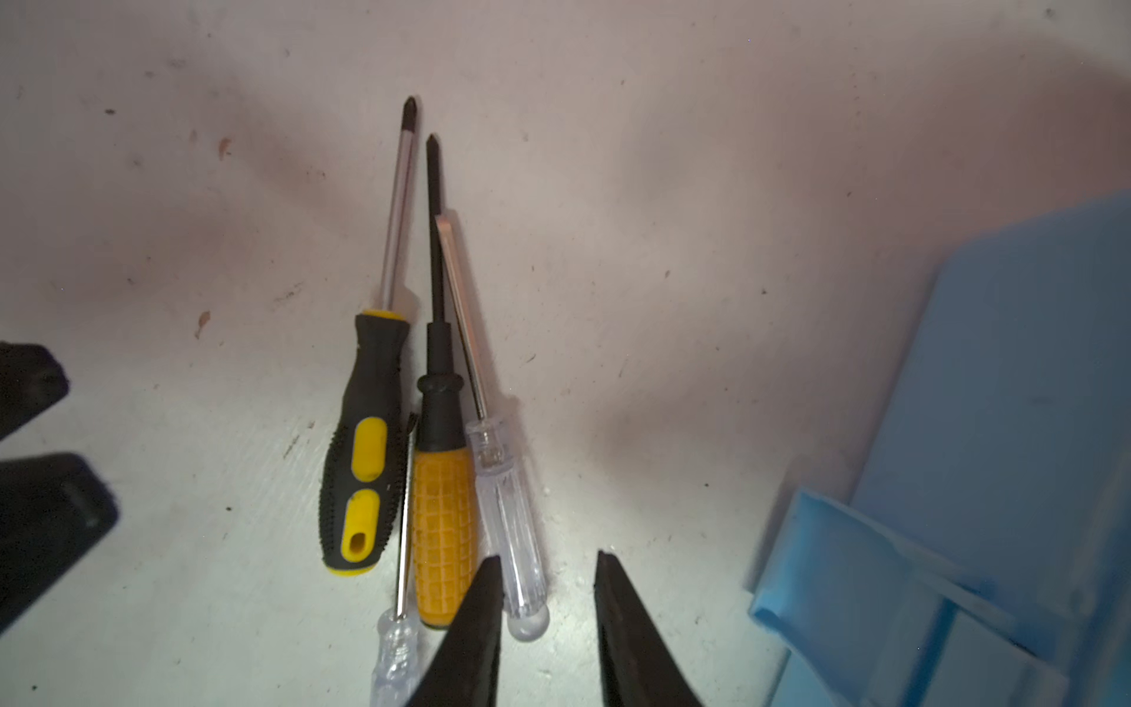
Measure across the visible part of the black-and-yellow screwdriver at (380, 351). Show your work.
Physical size ≈ 15.6 cm
Edges: (350, 574), (415, 103)
Size in the image = √((415 − 350)² + (574 − 103)²) = 475 px
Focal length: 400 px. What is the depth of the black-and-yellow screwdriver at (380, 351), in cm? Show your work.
Distance = focal length × physical size / size in the image = 400 × 15.6 / 475 = 13.1 cm
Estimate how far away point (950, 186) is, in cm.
14.3
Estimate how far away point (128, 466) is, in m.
0.15
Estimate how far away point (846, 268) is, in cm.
14.5
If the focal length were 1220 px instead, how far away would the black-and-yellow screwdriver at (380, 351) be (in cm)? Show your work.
Distance = focal length × physical size / size in the image = 1220 × 15.6 / 475 = 40.1 cm
